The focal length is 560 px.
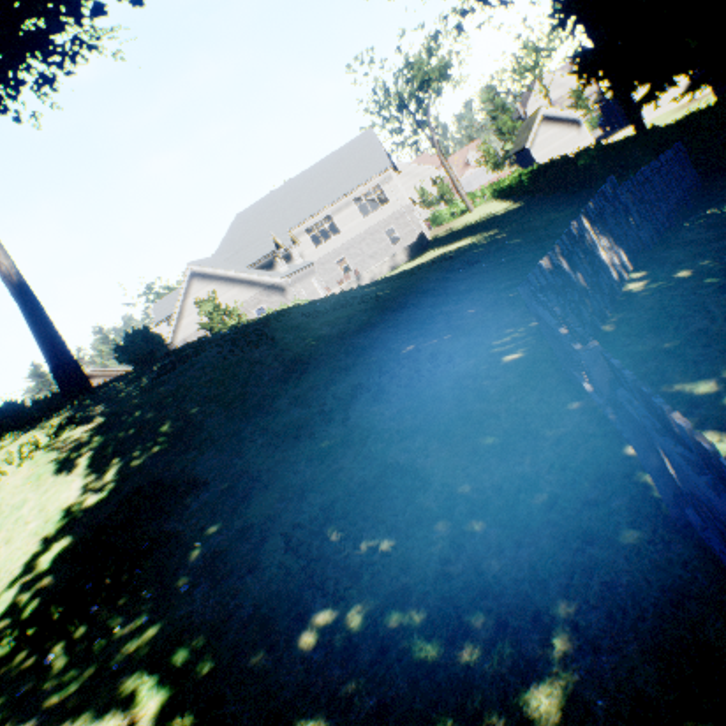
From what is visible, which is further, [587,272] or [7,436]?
[7,436]

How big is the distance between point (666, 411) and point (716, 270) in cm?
573

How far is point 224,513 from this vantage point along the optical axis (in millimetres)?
6850

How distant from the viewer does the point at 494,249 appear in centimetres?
2320

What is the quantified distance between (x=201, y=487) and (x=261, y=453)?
893mm

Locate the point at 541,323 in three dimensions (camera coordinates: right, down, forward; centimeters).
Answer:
(183, -42, 566)

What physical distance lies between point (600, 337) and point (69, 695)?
20.3 feet

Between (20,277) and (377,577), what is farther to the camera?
(20,277)

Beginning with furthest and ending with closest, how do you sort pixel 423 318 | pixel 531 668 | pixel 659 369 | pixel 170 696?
pixel 423 318 → pixel 659 369 → pixel 170 696 → pixel 531 668

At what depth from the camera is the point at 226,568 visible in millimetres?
5558

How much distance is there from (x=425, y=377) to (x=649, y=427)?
5.33m

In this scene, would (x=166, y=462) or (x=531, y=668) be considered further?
(x=166, y=462)

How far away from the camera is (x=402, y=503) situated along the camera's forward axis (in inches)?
206

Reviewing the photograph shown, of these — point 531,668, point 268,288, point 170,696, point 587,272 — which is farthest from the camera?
point 268,288

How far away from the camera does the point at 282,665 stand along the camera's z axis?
4168 mm

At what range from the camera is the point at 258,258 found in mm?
41154

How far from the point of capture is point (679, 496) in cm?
331

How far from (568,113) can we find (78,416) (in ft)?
160

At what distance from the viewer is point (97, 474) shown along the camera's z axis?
1007 cm

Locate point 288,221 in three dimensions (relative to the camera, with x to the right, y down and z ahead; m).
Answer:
(-6.62, -12.74, 49.50)

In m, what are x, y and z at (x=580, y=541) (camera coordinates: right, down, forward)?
(1.43, 1.16, 3.78)

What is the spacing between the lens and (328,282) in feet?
164

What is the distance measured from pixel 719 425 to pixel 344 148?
2017 inches
